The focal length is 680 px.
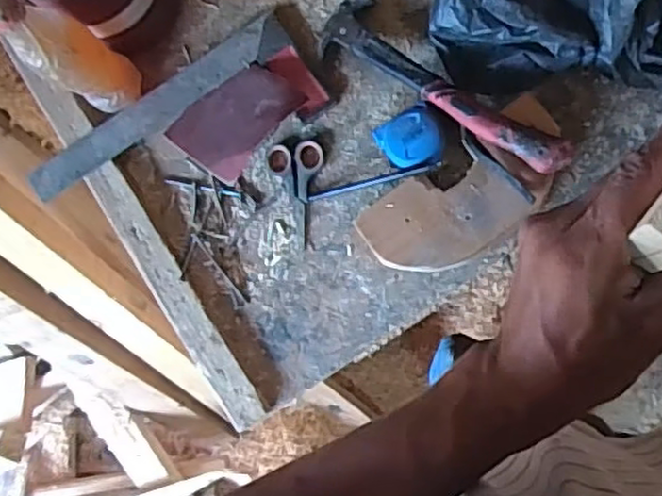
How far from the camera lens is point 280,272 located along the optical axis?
696 millimetres

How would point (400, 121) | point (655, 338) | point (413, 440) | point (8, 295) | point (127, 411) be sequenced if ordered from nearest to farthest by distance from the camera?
point (655, 338) → point (413, 440) → point (400, 121) → point (8, 295) → point (127, 411)

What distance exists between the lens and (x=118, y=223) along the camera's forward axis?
2.344ft

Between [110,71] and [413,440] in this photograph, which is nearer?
[413,440]

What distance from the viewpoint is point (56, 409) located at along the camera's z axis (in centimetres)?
128.6

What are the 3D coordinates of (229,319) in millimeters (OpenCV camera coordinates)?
(-100, 72, 700)

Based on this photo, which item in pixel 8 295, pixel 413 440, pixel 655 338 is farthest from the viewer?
pixel 8 295

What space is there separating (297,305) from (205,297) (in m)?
0.093

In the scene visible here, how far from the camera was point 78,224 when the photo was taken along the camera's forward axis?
995 millimetres

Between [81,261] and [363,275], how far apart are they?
45.6 centimetres

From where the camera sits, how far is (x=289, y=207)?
70.0 cm

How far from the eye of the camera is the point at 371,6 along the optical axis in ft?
2.270

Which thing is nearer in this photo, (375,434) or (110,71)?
(375,434)

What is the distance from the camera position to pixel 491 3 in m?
0.612

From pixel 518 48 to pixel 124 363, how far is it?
77.4 cm

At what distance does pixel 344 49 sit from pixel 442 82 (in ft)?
0.381

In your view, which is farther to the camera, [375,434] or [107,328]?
[107,328]

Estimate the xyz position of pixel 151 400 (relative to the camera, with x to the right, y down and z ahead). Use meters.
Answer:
(-0.293, 0.253, 1.172)

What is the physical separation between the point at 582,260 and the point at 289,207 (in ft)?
1.489

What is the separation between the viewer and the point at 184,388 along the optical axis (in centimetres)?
116.5

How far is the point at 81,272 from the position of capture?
954 millimetres

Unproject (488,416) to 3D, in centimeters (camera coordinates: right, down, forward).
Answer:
(7.8, 8.4, 33.2)

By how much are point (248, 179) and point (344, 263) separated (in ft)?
0.432
